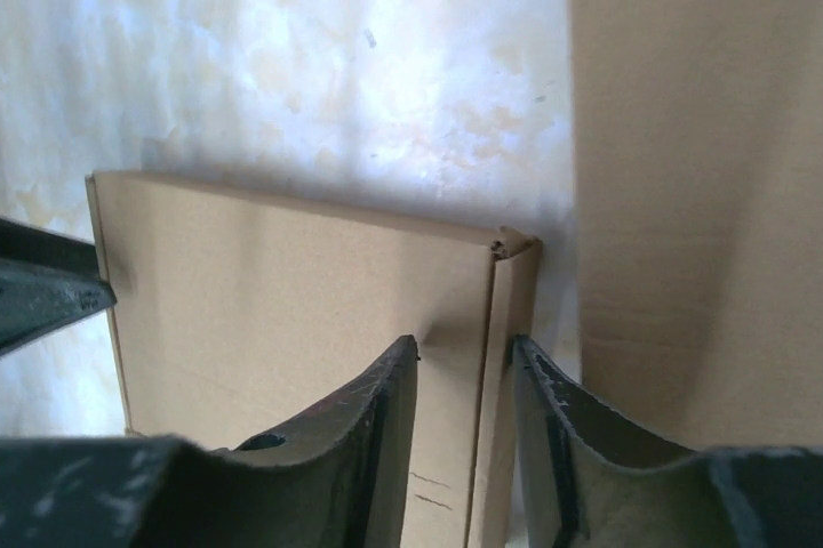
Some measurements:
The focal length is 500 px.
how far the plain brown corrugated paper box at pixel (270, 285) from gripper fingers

Around 0.079 meters.

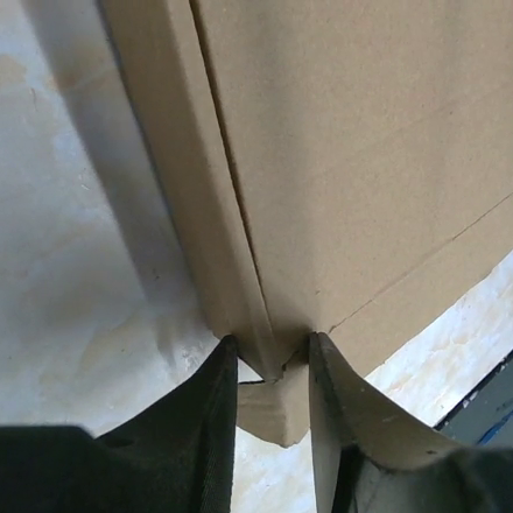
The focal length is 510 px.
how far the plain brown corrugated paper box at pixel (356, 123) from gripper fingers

Around 0.066 meters.

